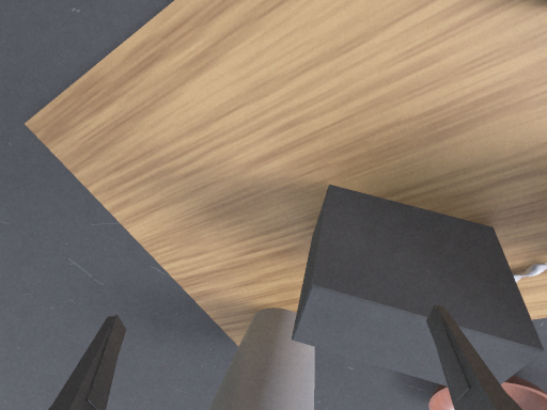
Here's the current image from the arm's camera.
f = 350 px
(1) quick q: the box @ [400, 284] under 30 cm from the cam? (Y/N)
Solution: Y.
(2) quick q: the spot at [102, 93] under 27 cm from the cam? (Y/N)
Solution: Y.
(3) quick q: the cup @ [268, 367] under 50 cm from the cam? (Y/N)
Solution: Y.
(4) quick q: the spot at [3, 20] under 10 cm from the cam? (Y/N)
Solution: N.
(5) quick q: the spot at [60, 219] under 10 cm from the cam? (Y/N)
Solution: N.
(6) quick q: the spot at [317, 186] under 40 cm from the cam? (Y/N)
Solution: Y.
